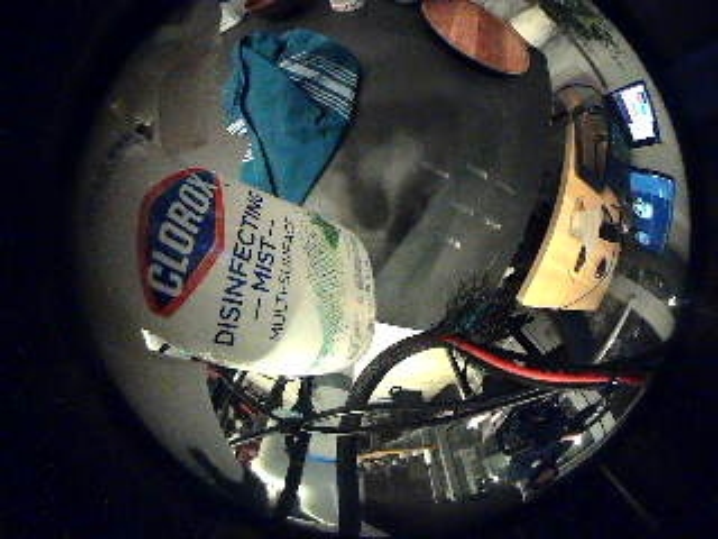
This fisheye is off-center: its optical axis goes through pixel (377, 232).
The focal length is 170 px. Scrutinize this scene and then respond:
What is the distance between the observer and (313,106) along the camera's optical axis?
0.211m

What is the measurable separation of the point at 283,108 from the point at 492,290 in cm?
53.7

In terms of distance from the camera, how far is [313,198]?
268 millimetres

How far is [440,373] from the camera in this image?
1.347 metres

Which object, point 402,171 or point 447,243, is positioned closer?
point 402,171

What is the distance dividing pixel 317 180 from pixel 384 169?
112mm

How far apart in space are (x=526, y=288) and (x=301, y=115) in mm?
646

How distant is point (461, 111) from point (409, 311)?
39.7cm

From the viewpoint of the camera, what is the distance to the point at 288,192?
255mm

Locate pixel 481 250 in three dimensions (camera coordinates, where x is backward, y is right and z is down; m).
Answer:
(-0.303, 0.198, 0.049)

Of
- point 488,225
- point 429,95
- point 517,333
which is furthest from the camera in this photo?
point 517,333

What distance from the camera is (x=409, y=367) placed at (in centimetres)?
129.3

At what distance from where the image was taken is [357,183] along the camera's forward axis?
0.875 feet

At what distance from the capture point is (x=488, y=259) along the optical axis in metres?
0.308

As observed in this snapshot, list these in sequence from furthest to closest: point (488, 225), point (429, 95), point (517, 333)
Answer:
point (517, 333)
point (488, 225)
point (429, 95)

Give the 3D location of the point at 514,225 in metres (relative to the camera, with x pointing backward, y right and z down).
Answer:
(-0.296, 0.282, 0.000)

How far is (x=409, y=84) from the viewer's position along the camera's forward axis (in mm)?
234

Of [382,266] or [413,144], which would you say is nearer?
[413,144]

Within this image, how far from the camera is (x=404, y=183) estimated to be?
270 millimetres

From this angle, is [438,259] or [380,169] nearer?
[380,169]

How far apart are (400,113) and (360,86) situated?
8.5 centimetres

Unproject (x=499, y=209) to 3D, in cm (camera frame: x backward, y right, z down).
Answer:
(-28.7, 23.1, -3.1)

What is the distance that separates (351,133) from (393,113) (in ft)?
0.256
